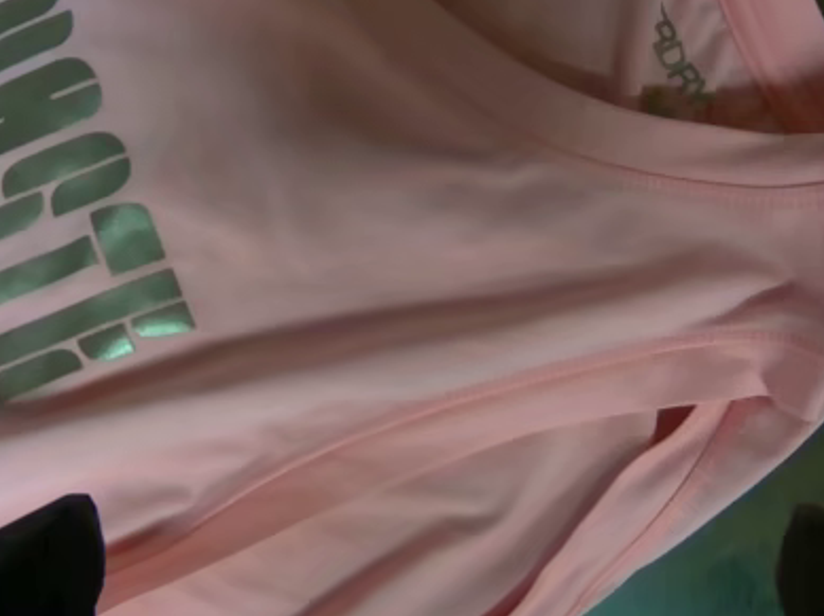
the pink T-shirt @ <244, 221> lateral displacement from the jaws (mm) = 57 to the left
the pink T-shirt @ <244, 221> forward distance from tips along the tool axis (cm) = 11.7
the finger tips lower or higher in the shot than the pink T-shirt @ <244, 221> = lower
